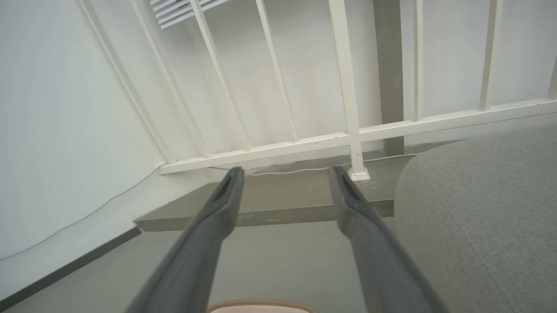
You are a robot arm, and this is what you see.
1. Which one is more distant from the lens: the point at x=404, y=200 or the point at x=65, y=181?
I think the point at x=65, y=181.
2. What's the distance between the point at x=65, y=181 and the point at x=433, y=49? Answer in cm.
Approximately 146.2 centimetres.
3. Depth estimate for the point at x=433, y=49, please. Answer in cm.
Looks like 73.8 centimetres.
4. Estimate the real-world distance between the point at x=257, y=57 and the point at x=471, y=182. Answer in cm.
They're about 83.8 centimetres apart.
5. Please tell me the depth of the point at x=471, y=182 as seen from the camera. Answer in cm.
The point at x=471, y=182 sits about 29.0 centimetres away.
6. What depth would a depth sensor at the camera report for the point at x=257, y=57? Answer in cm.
About 89.3 centimetres.
